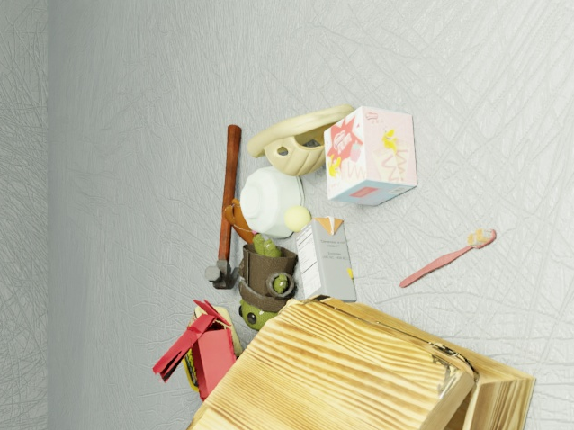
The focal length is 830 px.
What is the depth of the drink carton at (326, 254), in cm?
116.4
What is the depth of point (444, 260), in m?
0.96
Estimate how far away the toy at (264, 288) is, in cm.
130.0
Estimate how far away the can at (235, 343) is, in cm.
150.7
